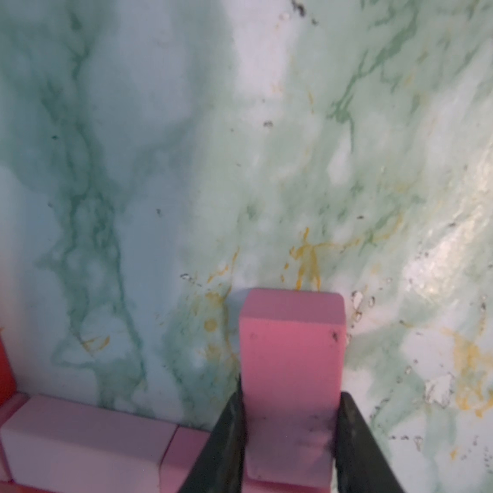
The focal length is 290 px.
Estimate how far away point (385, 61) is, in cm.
6.8
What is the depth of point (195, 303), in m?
0.09
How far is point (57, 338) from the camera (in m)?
0.10
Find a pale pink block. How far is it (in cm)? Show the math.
Location: (89, 452)
Opposite edges: (1, 432), (159, 468)
Apparent span = sqrt((159 - 1)^2 + (468 - 432)^2) = 162 px
True span ≈ 5.8 cm
Depth = focal length * true span / apparent span = 290 * 5.8 / 162 = 10.4 cm
